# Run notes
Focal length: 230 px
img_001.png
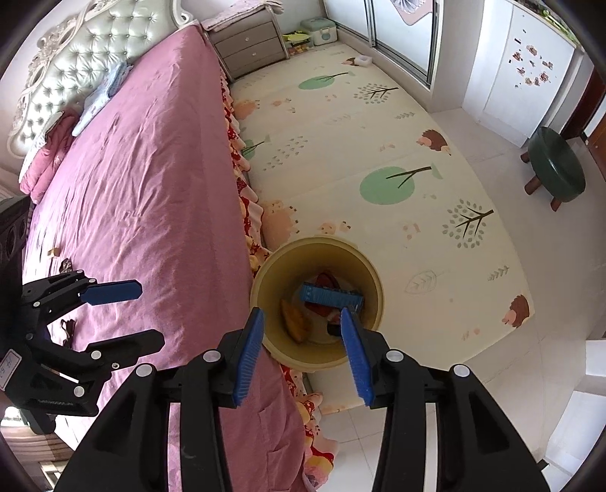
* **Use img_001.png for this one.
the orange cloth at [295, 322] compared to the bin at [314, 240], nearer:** The bin
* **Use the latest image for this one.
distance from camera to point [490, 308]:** 58.1 centimeters
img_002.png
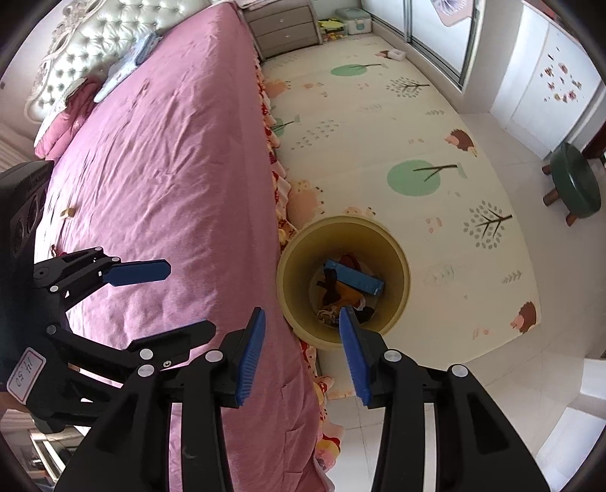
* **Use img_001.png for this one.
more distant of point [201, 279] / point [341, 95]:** Point [341, 95]
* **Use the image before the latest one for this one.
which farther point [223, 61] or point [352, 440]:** Point [223, 61]
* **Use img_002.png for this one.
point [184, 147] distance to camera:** 34.2 centimeters
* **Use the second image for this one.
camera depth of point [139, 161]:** 36.9 centimeters
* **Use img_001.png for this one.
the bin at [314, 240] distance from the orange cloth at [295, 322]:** 26.4 centimeters
